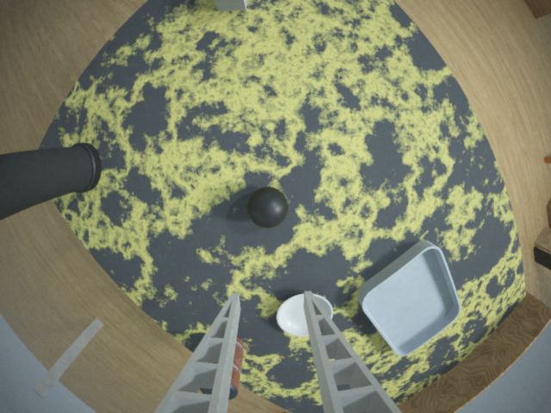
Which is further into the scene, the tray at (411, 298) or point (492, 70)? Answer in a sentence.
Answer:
Seen from the camera, of the tray at (411, 298) and point (492, 70) the further one is point (492, 70).
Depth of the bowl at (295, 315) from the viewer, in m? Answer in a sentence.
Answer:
The bowl at (295, 315) appears at a camera distance of 0.400 metres.
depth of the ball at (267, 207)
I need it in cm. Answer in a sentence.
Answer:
The distance between the lens and the ball at (267, 207) is 30.3 centimetres.
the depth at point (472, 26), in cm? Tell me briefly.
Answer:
Point (472, 26) sits 101.4 centimetres from the camera.
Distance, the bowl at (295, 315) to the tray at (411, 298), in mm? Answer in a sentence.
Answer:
The tray at (411, 298) lies at a distance from the bowl at (295, 315) of about 231 millimetres.
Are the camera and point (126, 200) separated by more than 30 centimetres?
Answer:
Yes
